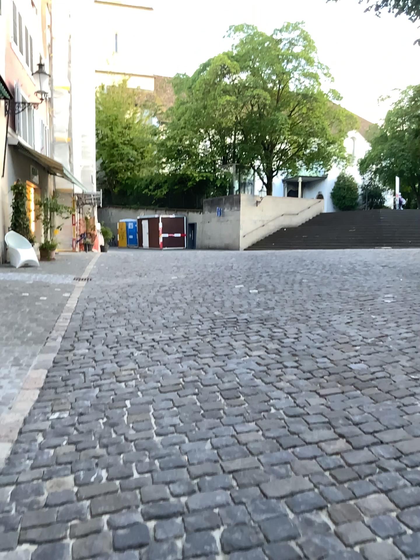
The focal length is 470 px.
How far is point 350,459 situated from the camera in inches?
97.4

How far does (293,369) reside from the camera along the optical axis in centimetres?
390

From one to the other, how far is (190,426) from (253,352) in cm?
163

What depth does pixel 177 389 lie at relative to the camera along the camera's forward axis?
3543 mm

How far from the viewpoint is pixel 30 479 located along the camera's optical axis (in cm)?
234

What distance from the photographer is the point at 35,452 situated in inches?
103

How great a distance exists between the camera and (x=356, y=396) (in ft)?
10.8

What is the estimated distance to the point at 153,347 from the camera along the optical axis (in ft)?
15.3

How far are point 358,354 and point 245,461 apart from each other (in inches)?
83.3

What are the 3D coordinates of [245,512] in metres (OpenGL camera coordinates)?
(0.16, -1.05, -2.07)

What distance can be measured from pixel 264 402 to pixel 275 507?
116 centimetres

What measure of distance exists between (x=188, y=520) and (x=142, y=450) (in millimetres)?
687

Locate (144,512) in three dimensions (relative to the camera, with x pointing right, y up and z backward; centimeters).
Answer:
(-29, -106, -208)

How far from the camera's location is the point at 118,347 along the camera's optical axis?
4699mm

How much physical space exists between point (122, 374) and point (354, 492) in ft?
7.32

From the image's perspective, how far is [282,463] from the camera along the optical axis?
8.02 ft

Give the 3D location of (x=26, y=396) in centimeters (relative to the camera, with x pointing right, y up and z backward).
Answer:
(-136, -91, -347)
